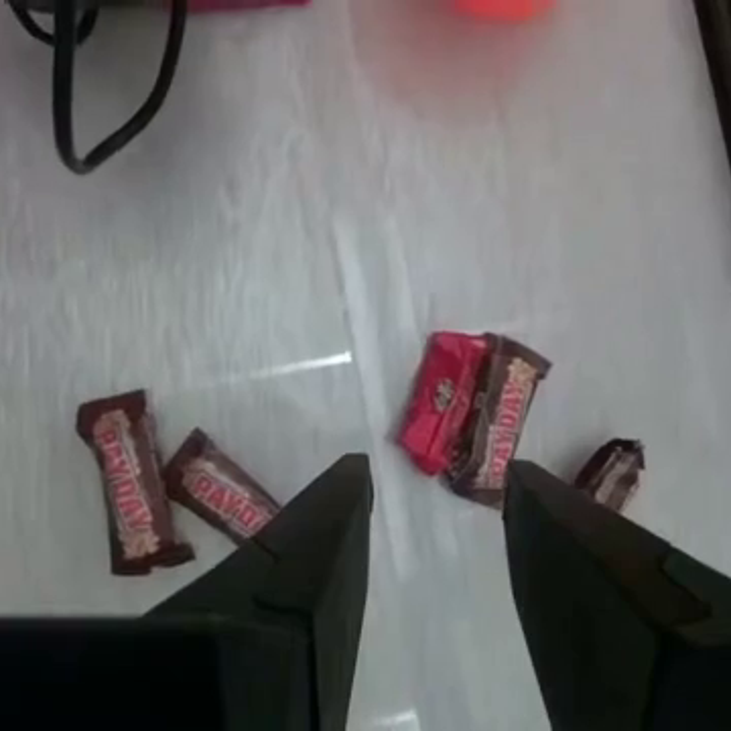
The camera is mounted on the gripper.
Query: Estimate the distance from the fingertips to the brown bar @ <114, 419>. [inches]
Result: About 10.9 inches.
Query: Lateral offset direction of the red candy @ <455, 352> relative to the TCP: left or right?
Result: My answer: right.
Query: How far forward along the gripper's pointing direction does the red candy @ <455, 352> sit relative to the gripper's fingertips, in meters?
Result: 0.260 meters from the fingertips.
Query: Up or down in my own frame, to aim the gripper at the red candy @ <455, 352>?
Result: Shift down.
